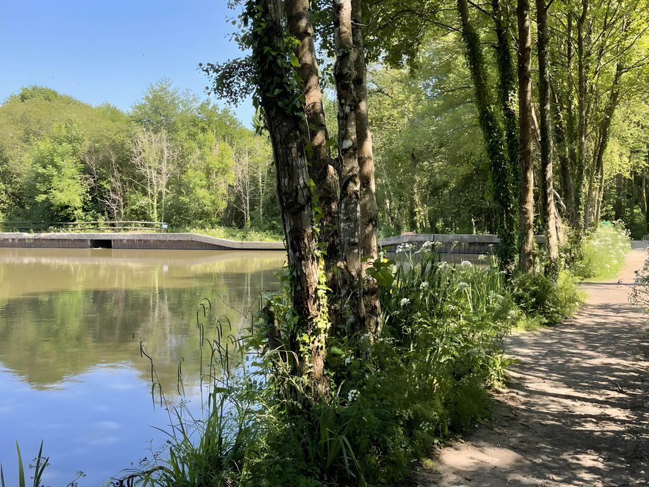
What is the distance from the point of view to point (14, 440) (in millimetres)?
5812

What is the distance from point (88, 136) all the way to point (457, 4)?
1573 inches

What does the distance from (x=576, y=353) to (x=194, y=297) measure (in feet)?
33.2

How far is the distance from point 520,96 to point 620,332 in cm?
413

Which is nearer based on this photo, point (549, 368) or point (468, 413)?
point (468, 413)

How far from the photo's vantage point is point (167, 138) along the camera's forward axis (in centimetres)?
4406

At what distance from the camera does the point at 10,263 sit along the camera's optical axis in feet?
84.3

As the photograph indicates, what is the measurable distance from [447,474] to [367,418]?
0.78m

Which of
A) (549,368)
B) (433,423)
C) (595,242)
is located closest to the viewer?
(433,423)

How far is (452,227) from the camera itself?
29.6 meters

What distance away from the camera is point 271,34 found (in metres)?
3.81

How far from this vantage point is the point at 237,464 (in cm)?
353

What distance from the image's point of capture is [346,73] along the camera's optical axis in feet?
17.6

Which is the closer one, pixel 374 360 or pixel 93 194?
pixel 374 360

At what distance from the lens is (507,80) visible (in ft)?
36.4

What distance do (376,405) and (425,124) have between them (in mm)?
23139

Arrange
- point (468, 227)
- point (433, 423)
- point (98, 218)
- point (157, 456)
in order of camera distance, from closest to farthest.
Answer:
1. point (433, 423)
2. point (157, 456)
3. point (468, 227)
4. point (98, 218)

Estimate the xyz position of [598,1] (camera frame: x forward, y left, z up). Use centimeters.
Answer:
(1502, -707, 625)

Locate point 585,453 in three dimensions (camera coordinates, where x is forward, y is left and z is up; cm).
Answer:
(425, -191, -154)

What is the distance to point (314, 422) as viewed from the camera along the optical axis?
3.88 m

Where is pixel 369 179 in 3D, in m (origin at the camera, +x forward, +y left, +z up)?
(5.71, -0.44, 0.63)

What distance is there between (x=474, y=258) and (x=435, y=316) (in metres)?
19.1

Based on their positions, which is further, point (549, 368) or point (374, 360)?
point (549, 368)
